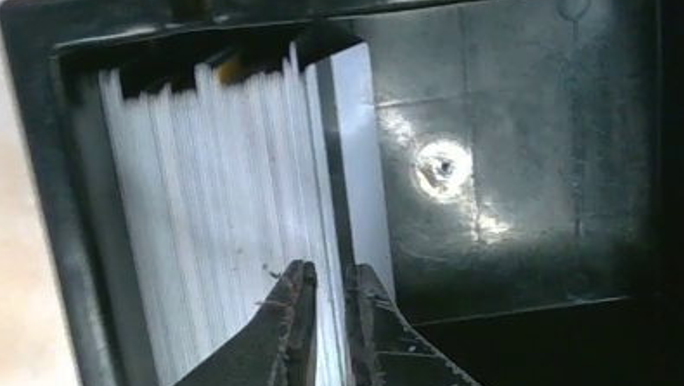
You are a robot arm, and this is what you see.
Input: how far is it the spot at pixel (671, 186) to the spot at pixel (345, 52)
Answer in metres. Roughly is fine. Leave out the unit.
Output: 0.10
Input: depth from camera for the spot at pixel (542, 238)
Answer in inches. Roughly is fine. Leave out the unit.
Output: 9
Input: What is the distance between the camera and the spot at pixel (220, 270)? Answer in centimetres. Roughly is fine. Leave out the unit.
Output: 17
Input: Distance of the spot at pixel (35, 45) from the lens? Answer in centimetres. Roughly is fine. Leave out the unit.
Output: 14
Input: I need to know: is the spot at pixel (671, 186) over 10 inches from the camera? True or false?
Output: False
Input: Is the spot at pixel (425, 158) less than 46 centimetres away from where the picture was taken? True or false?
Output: True
